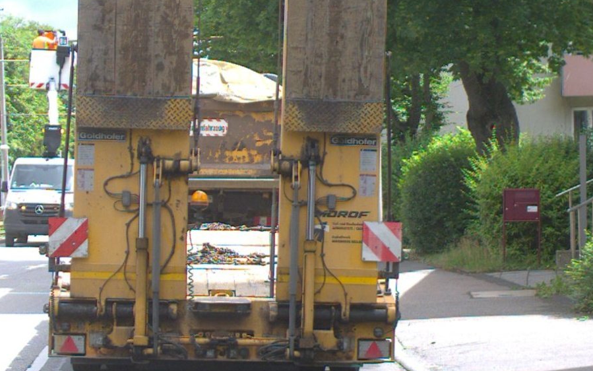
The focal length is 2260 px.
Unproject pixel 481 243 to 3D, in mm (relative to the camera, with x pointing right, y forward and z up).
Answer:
(3044, 37444, -959)

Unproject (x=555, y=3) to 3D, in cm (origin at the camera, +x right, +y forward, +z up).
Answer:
(441, 3879, 307)

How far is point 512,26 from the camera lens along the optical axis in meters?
38.8

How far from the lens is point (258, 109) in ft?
88.7

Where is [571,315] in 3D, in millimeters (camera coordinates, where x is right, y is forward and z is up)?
(2874, 23726, -1345)

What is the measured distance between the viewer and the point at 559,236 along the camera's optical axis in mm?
35119

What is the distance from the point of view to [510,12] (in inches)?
1556

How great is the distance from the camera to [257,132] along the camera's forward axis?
27027 millimetres

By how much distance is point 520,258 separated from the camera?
34829 mm

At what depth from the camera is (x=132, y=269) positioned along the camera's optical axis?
15.9m

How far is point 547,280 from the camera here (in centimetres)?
3100

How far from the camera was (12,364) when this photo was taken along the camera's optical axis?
19.0m
